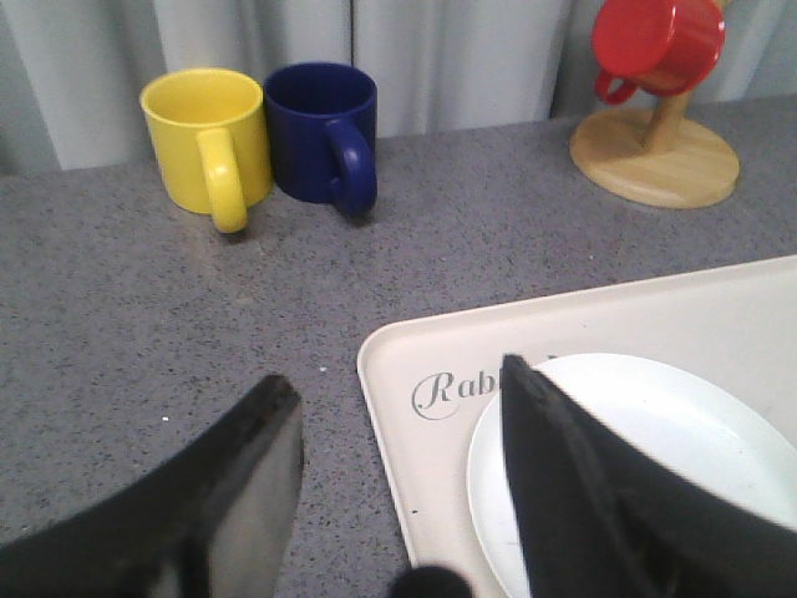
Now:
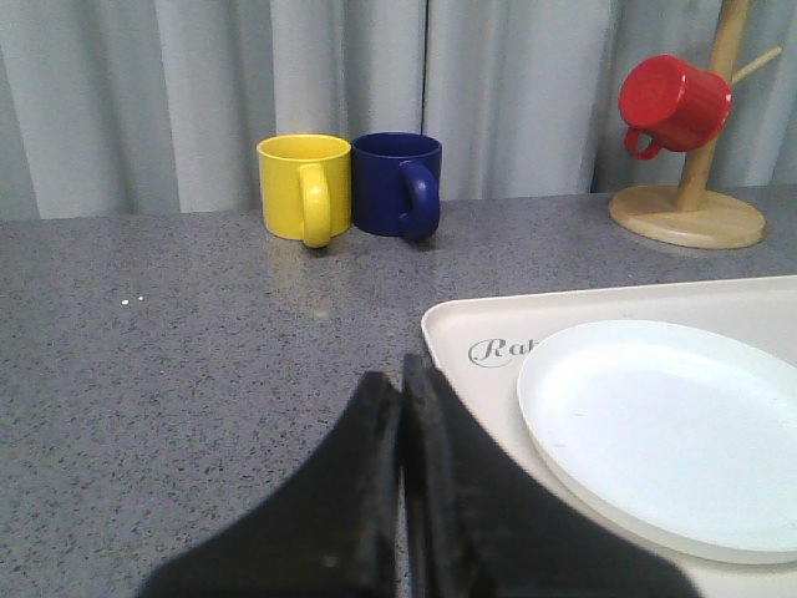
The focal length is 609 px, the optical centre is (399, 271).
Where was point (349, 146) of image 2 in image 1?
[261, 93]
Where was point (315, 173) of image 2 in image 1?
[219, 145]
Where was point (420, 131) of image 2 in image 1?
[349, 56]
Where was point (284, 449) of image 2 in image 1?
hidden
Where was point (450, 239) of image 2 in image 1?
[390, 205]
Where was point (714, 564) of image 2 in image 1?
out of view
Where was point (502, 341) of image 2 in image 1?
[450, 377]
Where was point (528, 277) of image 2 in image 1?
[479, 265]
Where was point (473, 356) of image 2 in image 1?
[417, 403]
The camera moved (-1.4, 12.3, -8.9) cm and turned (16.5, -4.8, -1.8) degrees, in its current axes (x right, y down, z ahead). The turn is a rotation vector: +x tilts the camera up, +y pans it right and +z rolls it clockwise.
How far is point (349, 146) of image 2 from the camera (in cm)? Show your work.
Match in image 1: (261, 93)
Lens distortion: small
Without the rotation = (261, 93) rotated by (-16.5, 4.8, 1.8) degrees = (321, 271)
Shift in y = 271 - 146 = 125 px
Pixels from centre = 271 - 271 = 0 px
Depth = (focal length * move down - pixels from centre * move ahead) / shift = (609 * 12.3 - 0 * (-8.9)) / 125 = (7490.7 - 0) / 125 = 7490.7 / 125 = 59.9 cm
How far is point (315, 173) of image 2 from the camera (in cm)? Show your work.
Match in image 1: (219, 145)
Lens distortion: small
Without the rotation = (219, 145) rotated by (-16.5, 4.8, 1.8) degrees = (277, 318)
Shift in y = 318 - 173 = 145 px
Pixels from centre = 318 - 271 = 47 px
Depth = (focal length * move down - pixels from centre * move ahead) / shift = (609 * 12.3 - 47 * (-8.9)) / 145 = (7490.7 - (-418.3)) / 145 = 7909 / 145 = 54.5 cm
